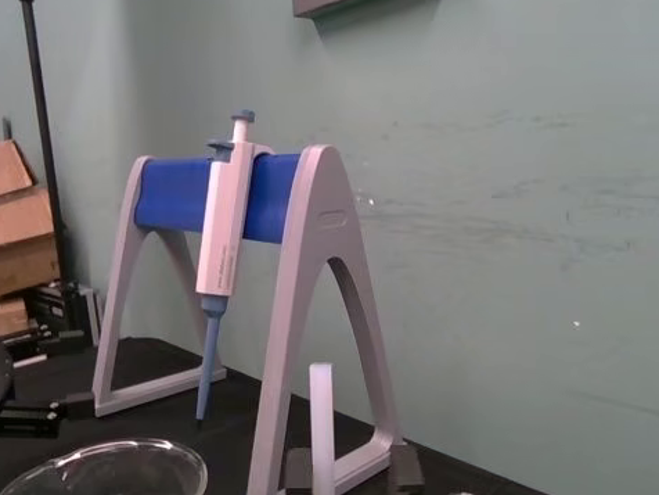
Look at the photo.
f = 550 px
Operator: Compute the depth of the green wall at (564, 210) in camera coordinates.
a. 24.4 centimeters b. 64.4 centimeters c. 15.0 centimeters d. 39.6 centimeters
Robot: b. 64.4 centimeters
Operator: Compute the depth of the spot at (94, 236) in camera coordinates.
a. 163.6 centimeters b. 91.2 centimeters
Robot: a. 163.6 centimeters
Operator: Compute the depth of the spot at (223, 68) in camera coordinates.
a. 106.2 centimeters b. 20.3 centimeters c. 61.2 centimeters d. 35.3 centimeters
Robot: a. 106.2 centimeters
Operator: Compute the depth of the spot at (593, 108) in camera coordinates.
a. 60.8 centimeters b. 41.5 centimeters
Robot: a. 60.8 centimeters
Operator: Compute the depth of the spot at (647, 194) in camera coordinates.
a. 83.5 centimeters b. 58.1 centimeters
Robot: b. 58.1 centimeters
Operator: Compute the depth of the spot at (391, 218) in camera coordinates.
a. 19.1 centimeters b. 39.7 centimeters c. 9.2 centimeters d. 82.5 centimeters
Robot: d. 82.5 centimeters
